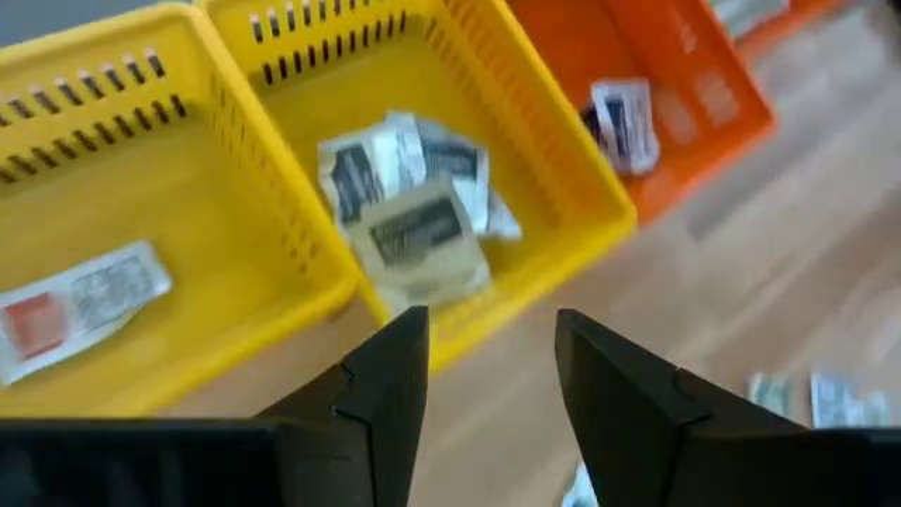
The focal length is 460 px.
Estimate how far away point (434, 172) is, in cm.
20.4
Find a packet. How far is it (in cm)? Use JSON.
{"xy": [71, 309], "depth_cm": 16.8}
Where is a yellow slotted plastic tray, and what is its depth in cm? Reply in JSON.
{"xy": [145, 155], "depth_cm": 18.6}
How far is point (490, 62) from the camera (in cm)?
20.7
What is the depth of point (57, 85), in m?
0.15
